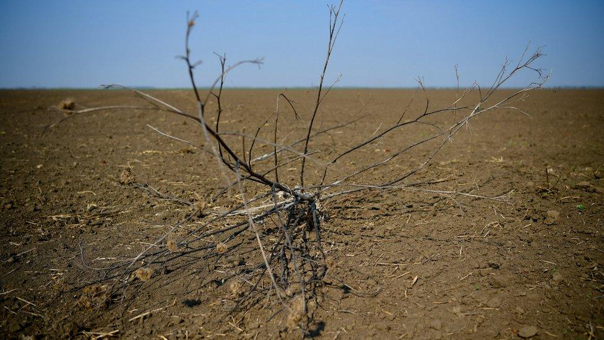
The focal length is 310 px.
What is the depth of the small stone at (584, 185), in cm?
336.8
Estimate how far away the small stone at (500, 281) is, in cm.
219.5
